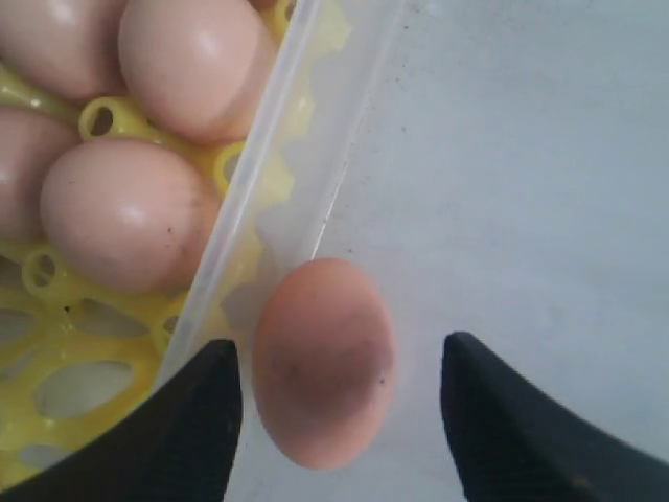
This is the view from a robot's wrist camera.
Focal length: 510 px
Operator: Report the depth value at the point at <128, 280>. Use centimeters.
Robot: About 13.3 centimeters.
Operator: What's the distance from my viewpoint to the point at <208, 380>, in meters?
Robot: The depth is 0.096 meters.
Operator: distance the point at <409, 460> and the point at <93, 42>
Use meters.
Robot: Approximately 0.158 meters.
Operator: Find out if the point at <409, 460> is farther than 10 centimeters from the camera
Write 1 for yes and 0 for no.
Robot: 1
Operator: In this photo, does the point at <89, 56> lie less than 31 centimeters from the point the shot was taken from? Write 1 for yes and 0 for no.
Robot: 1
